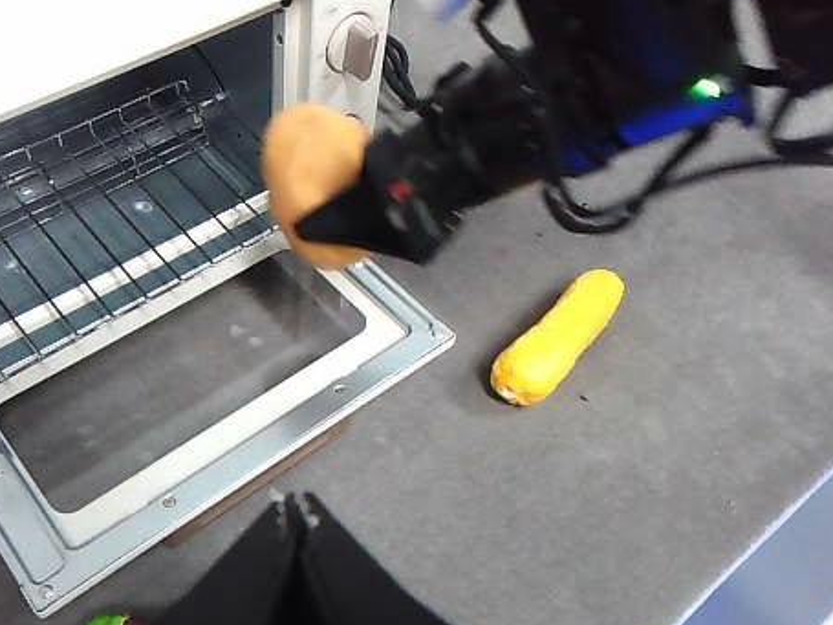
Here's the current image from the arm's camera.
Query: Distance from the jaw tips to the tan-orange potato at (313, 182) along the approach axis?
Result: about 306 millimetres
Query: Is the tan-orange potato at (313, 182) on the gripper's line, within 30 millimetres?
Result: yes
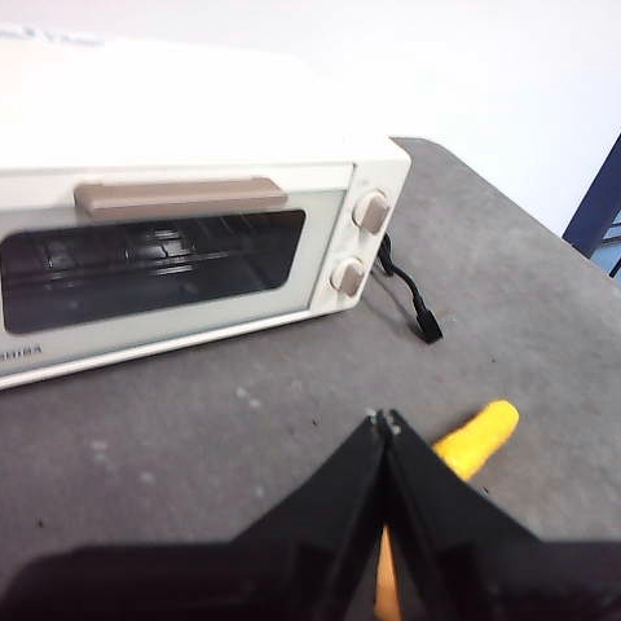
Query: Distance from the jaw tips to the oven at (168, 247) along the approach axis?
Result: about 310 millimetres
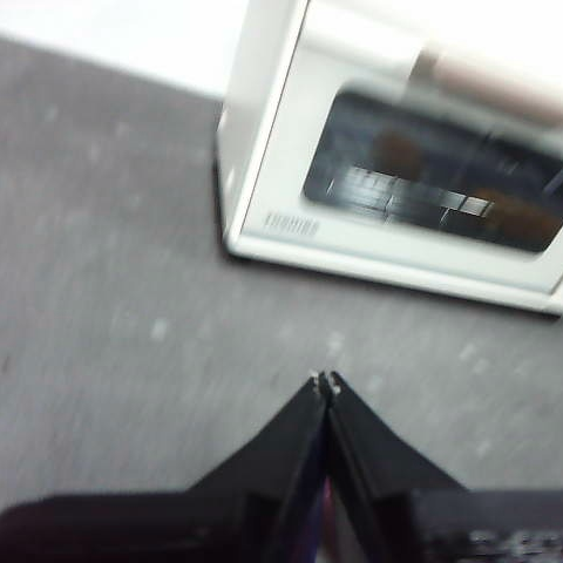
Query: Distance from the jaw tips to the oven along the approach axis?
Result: about 286 millimetres
